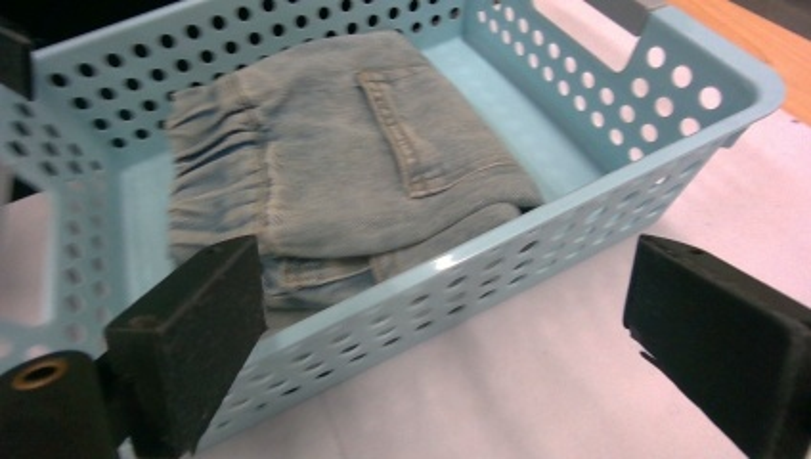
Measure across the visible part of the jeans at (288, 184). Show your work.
Physical size ≈ 14.7 cm
Edge pixels: (171, 231), (472, 112)
Size in the image = sqrt((472 - 171)^2 + (231 - 112)^2) = 324 px
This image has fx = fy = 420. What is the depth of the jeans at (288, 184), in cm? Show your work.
Depth = focal length * physical size / size in the image = 420 * 14.7 / 324 = 19.1 cm
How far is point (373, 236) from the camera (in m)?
0.163
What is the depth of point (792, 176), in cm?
21.7
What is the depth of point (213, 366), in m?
0.071
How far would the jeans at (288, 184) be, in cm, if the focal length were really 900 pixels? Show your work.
Depth = focal length * physical size / size in the image = 900 * 14.7 / 324 = 40.8 cm
